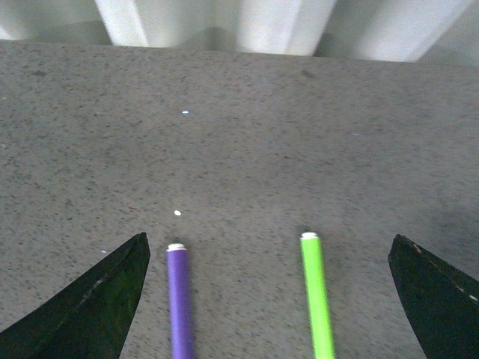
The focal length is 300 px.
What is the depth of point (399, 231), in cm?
28.4
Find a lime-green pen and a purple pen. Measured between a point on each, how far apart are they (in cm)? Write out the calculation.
Lime-green pen: at (322, 333), depth ~ 23.6 cm
Purple pen: at (180, 310), depth ~ 23.3 cm
Offset in the image plane ~ 11.3 cm
Depth offset = 23.6 - 23.3 = 0.3 cm
Distance = sqrt(offset in the image plane**2 + depth offset**2) = sqrt(11.3**2 + 0.3**2) = 11.3 cm
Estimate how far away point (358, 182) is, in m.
0.30
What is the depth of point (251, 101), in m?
0.33
